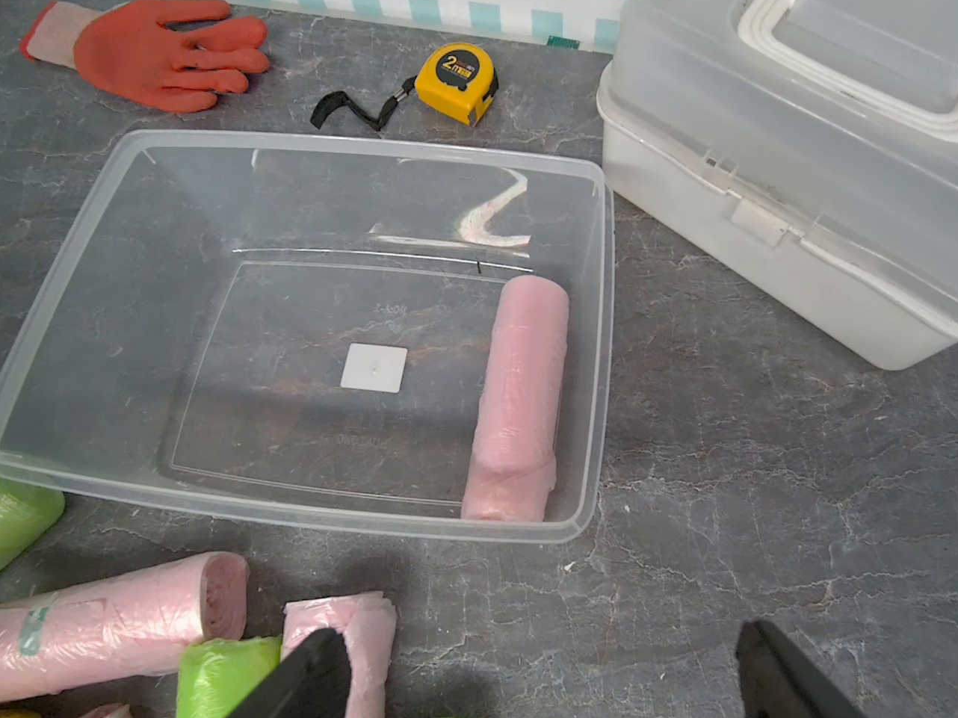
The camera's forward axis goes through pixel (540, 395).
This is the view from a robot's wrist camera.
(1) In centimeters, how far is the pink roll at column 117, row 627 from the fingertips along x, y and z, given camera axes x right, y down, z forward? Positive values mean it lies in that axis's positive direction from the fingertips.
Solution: -21.1, 6.4, 15.6
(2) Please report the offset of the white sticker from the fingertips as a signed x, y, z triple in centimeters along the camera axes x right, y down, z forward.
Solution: -11.1, -6.3, 24.9
